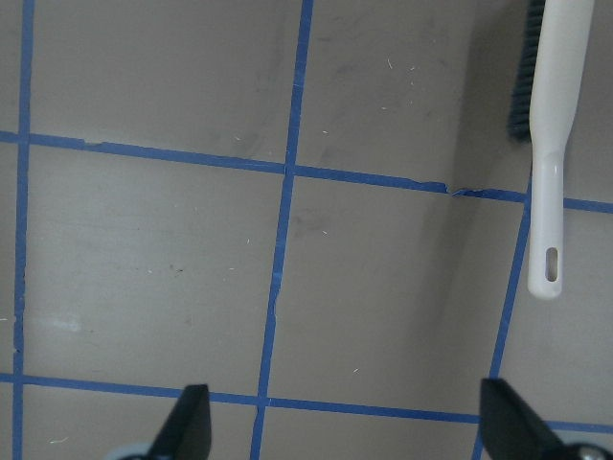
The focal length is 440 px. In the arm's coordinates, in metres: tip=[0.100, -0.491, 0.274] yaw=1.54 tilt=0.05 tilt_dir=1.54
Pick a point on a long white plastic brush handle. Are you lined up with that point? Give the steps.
Long white plastic brush handle: at (567, 18)
Spot straight below the gripper: (307, 261)
Gap right in the picture ≈ 0.209 m
Gap up in the picture ≈ 0.201 m
Picture right, in the arm's axes = (cos(yaw), sin(yaw)) = (cos(1.54), sin(1.54)) = (0.031, 1.000)
Picture up, in the arm's axes = (-sin(yaw), cos(yaw)) = (-1.000, 0.031)
Move = gap right * picture right + gap up * picture up = 0.209 * (0.031, 1.000) + 0.201 * (-1.000, 0.031) = (-0.195, 0.215) m
Target = tip + move = (0.100, -0.491) + (-0.195, 0.215) = (-0.095, -0.276) m
Length of the move = sqrt((-0.195)^2 + 0.215^2) = 0.290 m
Lined up (within 0.02 m)? 0.290 >= 0.02, so no
